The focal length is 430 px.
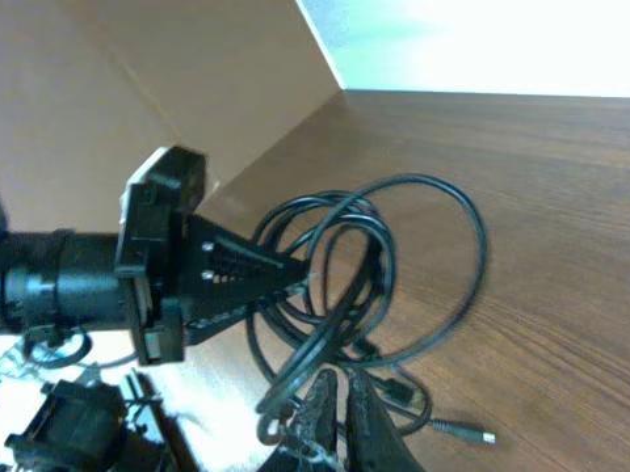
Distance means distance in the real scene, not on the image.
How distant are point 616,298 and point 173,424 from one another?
53.6 centimetres

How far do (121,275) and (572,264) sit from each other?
42.8cm

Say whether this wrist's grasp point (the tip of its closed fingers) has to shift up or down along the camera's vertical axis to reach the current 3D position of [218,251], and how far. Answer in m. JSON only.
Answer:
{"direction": "up", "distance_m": 0.025}

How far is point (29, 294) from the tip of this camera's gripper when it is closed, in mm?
203

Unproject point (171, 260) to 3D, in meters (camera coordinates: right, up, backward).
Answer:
(-0.081, -0.014, -0.249)

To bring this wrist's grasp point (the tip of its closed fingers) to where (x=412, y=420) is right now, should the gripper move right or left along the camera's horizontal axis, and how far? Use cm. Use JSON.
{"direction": "right", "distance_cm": 8.8}

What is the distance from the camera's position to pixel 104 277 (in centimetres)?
23.8

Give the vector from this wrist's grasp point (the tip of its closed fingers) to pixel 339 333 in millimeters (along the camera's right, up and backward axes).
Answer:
(7, -18, -136)

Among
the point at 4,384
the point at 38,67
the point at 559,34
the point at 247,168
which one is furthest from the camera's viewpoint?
the point at 247,168

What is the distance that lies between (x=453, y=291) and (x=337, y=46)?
2.484ft

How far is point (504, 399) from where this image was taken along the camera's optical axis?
374mm

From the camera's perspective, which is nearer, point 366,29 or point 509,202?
point 509,202

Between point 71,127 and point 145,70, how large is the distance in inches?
7.12

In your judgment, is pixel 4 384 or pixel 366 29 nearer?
pixel 4 384

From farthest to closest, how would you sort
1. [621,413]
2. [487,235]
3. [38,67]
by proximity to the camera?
[38,67] > [487,235] > [621,413]

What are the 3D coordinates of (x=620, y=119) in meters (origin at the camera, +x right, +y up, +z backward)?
(0.419, 0.160, -0.551)

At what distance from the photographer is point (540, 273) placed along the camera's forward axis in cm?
44.7

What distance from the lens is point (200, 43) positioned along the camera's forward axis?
0.923m

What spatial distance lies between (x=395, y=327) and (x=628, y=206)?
29.5 cm

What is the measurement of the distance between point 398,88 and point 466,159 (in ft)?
1.251

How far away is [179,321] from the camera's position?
24.9cm

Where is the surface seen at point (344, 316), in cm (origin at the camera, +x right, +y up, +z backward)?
(1.7, -4.4, -23.3)

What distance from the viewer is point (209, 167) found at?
101.0cm

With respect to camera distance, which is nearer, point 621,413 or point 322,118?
point 621,413

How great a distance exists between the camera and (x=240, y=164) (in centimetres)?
104.7

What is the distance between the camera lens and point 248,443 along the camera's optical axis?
1.582ft

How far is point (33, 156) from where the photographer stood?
2.711 ft
